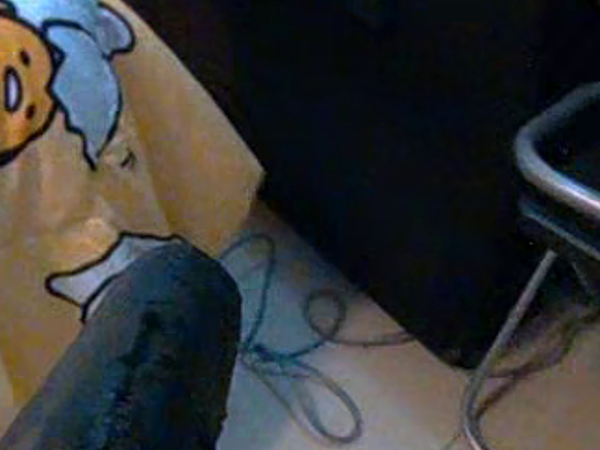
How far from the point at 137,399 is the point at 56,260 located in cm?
54.0

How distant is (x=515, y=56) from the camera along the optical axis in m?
0.657

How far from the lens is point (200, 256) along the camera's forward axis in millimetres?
99

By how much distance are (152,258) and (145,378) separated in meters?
0.029

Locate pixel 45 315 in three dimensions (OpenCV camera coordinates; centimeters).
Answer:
(-19.7, 7.1, 60.4)

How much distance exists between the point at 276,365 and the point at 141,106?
0.449 metres

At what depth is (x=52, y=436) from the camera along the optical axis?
6.5 centimetres

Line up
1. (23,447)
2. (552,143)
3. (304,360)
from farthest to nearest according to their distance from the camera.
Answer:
(304,360) → (552,143) → (23,447)

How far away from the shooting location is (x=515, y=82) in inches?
26.35

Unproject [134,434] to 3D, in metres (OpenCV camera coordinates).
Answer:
(-0.014, 0.018, 0.065)

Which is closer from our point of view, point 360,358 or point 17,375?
point 17,375

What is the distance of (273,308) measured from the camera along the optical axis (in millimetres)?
1017

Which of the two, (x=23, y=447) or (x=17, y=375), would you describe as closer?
(x=23, y=447)

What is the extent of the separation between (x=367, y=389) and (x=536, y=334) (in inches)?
9.27

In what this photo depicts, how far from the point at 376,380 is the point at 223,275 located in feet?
2.836

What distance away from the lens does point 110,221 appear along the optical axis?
598mm

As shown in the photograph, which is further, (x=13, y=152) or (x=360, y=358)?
(x=360, y=358)

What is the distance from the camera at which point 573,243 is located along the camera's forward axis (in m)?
0.593

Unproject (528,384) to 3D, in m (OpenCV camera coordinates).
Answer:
(0.286, 0.200, 0.917)

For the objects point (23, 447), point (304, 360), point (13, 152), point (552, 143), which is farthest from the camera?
point (304, 360)

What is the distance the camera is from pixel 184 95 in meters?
0.639

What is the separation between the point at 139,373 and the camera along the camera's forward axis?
0.071 meters

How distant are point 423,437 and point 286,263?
0.320 metres
